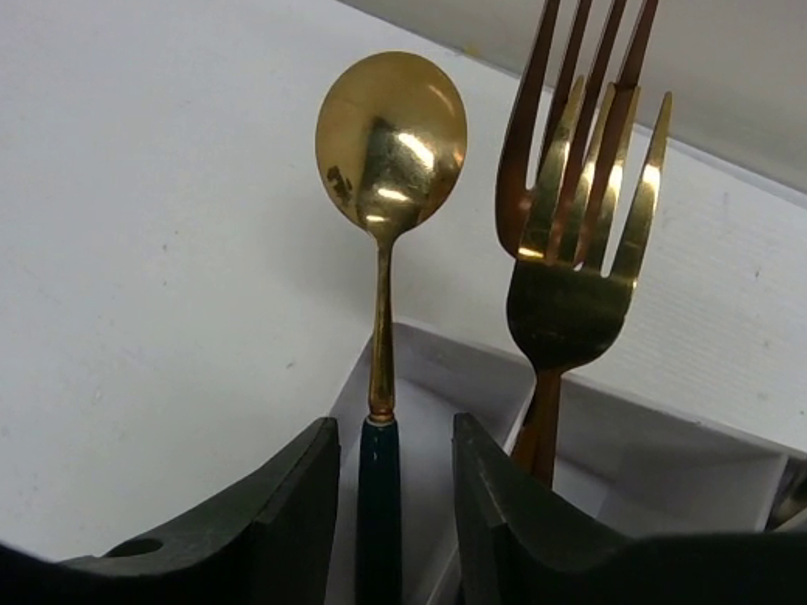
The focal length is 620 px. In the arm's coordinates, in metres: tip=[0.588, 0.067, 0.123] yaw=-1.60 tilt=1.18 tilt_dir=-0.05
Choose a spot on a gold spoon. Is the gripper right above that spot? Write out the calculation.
Gold spoon: pixel (390, 137)
Going straight down, the gripper lands at: (397, 444)
Error right in the picture ≈ -0.001 m
Error up in the picture ≈ 0.071 m
Picture right, in the arm's axes = (cos(yaw), sin(yaw)) = (cos(-1.60), sin(-1.60)) = (-0.029, -1.000)
Picture up, in the arm's axes = (-sin(yaw), cos(yaw)) = (1.000, -0.029)
Move = error right × picture right + error up × picture up = -0.001 × (-0.029, -1.000) + 0.071 × (1.000, -0.029) = (0.071, -0.001) m
Target = tip + move = (0.588, 0.067) + (0.071, -0.001) = (0.659, 0.066) m
Distance to move = √(0.071² + (-0.001)²) = 0.071 m
Lined up (within 0.02 m)? 0.071 ≥ 0.02, so no
